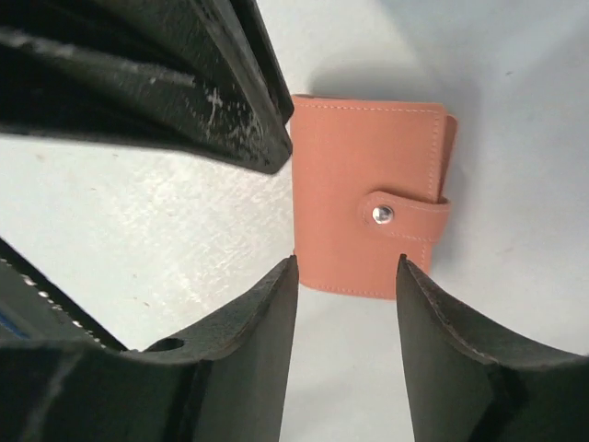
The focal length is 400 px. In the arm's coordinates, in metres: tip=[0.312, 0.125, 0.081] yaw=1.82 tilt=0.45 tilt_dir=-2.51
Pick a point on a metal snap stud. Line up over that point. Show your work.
Metal snap stud: at (383, 212)
Where the gripper would land: (364, 210)
Gap right in the picture ~ 0.009 m
Gap up in the picture ~ 0.000 m
Picture right, in the arm's axes = (cos(yaw), sin(yaw)) = (cos(1.82), sin(1.82)) = (-0.247, 0.969)
Picture up, in the arm's axes = (-sin(yaw), cos(yaw)) = (-0.969, -0.247)
Move = gap right * picture right + gap up * picture up = 0.009 * (-0.247, 0.969) + 0.000 * (-0.969, -0.247) = (-0.002, 0.009) m
Goal = tip + move = (0.312, 0.125) + (-0.002, 0.009) = (0.310, 0.134) m
Length of the move = sqrt((-0.002)**2 + 0.009**2) = 0.009 m
Lined up before the move (within 0.02 m)? 0.009 < 0.02, so yes
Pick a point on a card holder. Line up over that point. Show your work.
Card holder: at (372, 146)
Where the gripper would land: (364, 210)
Gap right in the picture ~ 0.003 m
Gap up in the picture ~ 0.030 m
Picture right, in the arm's axes = (cos(yaw), sin(yaw)) = (cos(1.82), sin(1.82)) = (-0.247, 0.969)
Picture up, in the arm's axes = (-sin(yaw), cos(yaw)) = (-0.969, -0.247)
Move = gap right * picture right + gap up * picture up = 0.003 * (-0.247, 0.969) + 0.030 * (-0.969, -0.247) = (-0.030, -0.005) m
Goal = tip + move = (0.312, 0.125) + (-0.030, -0.005) = (0.282, 0.120) m
Length of the move = sqrt((-0.030)**2 + (-0.005)**2) = 0.030 m
Lined up before the move (within 0.02 m)? 0.030 >= 0.02, so no
